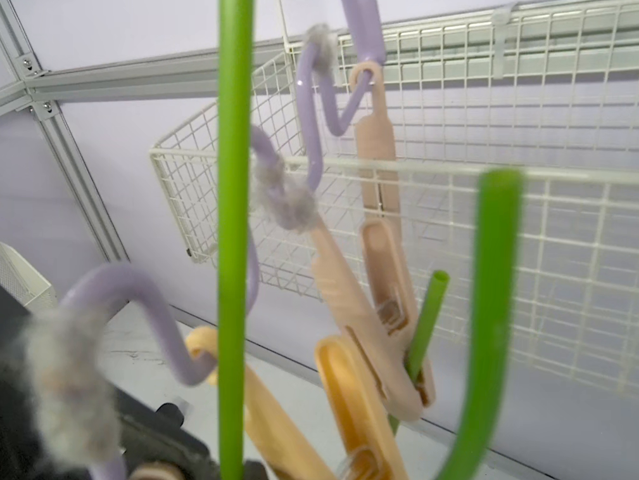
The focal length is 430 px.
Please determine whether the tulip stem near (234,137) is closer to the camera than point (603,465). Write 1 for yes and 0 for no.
1
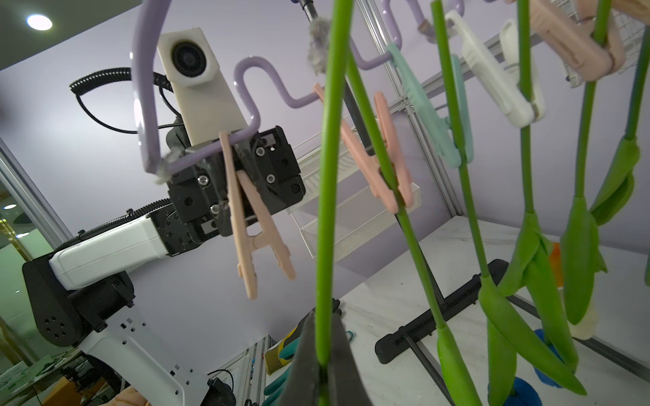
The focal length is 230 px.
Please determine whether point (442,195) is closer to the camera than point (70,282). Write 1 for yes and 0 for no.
0
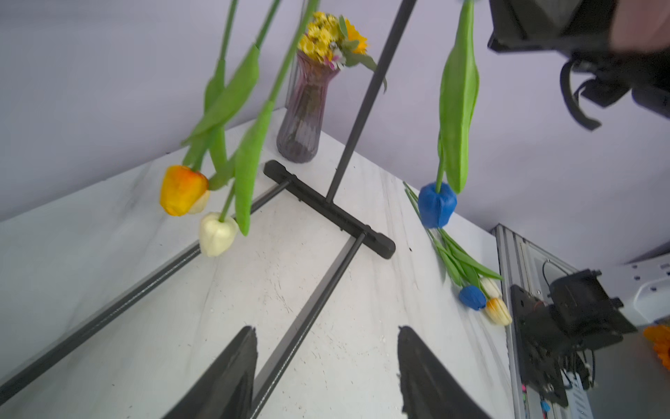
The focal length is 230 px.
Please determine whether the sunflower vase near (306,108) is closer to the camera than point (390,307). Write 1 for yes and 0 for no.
0
